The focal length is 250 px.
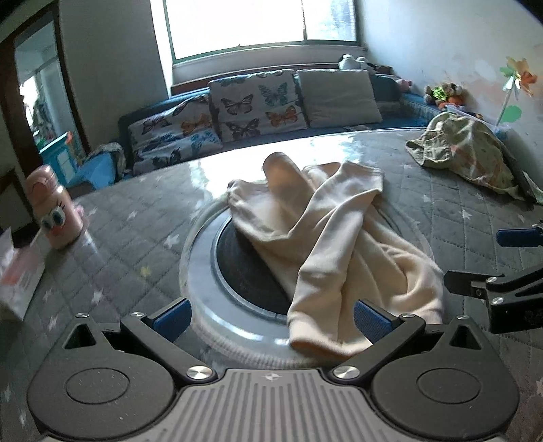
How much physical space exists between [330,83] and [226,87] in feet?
2.471

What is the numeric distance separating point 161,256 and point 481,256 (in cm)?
41.1

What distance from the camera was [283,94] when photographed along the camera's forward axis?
61.06 inches

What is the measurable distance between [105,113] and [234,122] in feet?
3.453

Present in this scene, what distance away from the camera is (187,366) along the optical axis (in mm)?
64

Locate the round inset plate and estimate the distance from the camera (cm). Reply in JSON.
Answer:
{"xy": [238, 269], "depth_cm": 27.6}

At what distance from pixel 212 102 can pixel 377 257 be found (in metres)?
1.668

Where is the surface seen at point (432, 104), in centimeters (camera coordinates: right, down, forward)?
(121.9, -103.8, 146.6)

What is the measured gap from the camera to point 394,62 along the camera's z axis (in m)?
1.805

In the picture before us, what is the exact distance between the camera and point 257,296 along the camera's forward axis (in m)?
0.245

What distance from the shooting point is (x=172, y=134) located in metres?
1.463

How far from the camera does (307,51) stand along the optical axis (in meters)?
2.056

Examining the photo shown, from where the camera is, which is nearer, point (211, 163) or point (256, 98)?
point (211, 163)

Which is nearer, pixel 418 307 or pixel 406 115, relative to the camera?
pixel 418 307

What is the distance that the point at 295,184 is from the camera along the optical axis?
0.329m

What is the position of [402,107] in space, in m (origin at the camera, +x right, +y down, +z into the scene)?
(1.098, -1.124, 1.749)

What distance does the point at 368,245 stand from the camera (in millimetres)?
254

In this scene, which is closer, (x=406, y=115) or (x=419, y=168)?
(x=419, y=168)
